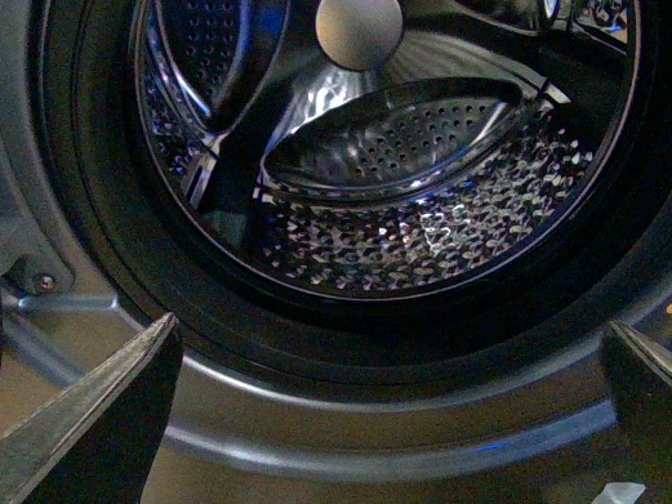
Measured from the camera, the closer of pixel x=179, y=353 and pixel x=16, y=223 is pixel x=179, y=353.
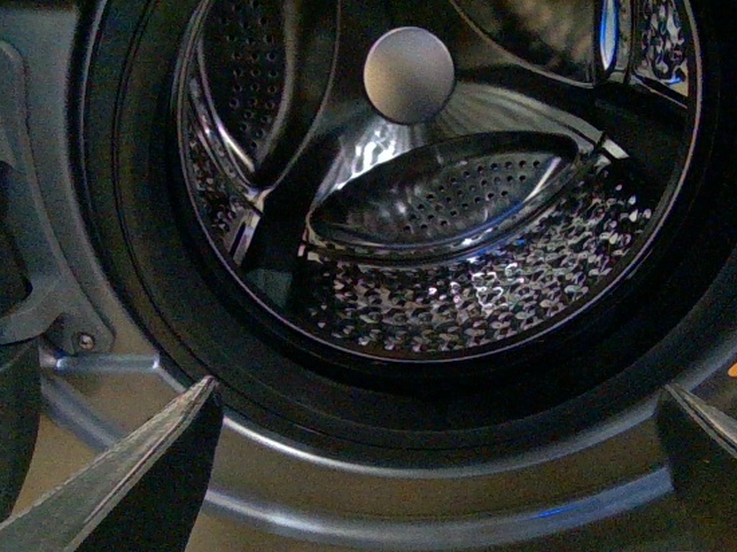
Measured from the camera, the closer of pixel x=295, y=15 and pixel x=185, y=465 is pixel x=185, y=465.
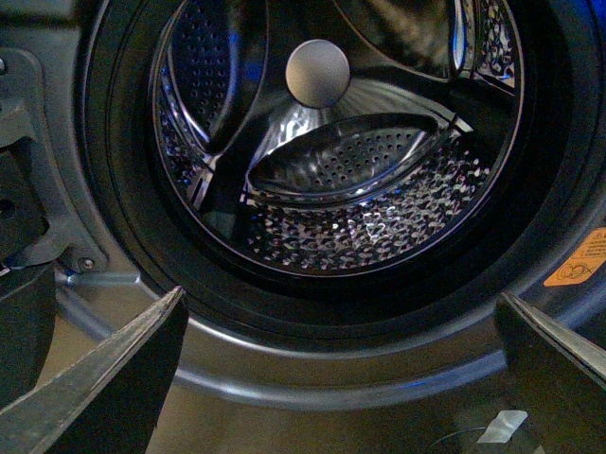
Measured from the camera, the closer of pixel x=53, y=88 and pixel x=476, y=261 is pixel x=53, y=88.
